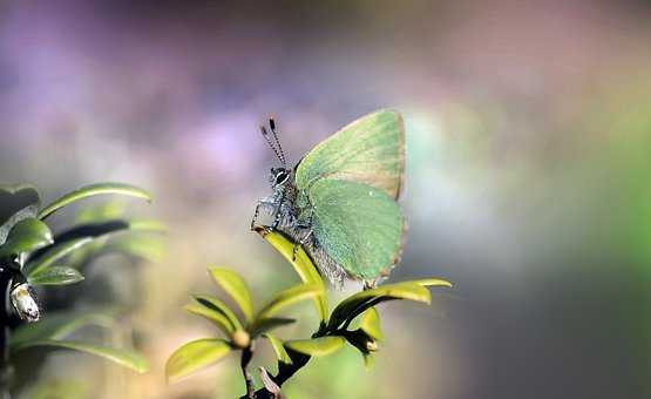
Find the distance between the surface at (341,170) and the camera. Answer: The depth of the surface at (341,170) is 155mm.
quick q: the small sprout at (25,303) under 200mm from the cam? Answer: yes
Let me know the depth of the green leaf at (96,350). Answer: Looking through the camera, the green leaf at (96,350) is about 138mm away.
